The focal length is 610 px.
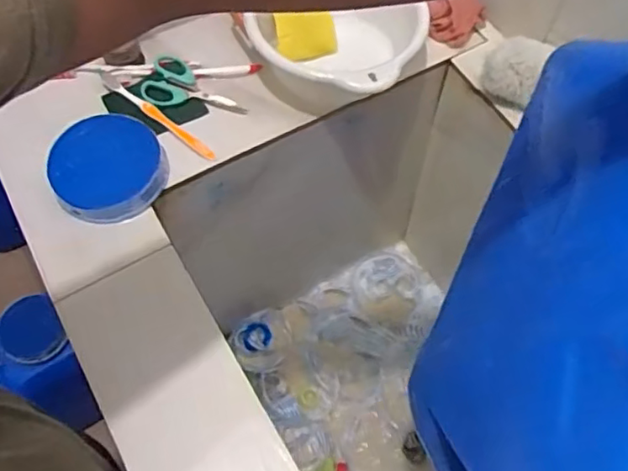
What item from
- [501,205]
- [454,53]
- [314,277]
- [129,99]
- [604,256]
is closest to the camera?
[604,256]

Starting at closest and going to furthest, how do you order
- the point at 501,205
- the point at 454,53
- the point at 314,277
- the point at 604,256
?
the point at 604,256, the point at 501,205, the point at 454,53, the point at 314,277

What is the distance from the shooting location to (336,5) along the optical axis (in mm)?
271

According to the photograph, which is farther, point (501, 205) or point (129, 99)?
point (129, 99)

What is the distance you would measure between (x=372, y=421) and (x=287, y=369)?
15.6 centimetres

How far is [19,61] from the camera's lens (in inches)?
8.55

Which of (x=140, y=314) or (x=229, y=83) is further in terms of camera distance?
(x=229, y=83)

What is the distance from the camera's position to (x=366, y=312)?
1.04m

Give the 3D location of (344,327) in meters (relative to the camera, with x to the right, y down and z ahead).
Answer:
(0.050, 0.154, 1.016)

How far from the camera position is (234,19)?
2.499ft

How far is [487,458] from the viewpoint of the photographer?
16.87 inches

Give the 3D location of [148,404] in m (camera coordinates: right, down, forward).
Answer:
(-0.150, 0.153, 0.546)

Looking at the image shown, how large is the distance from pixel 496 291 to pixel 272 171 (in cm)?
34.6

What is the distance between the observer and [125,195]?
618 mm

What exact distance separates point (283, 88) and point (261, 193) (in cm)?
12.9

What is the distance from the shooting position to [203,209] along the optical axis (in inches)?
28.24

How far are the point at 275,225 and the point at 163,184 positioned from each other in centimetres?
22.3

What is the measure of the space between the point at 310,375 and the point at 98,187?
0.49 metres

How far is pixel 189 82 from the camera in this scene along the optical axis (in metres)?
0.71

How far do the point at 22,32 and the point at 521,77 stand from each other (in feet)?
1.93

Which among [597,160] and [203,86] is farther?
[203,86]

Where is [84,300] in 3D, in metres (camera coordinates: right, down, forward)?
(-0.227, 0.064, 0.595)

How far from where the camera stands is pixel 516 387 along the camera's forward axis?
41.0 cm
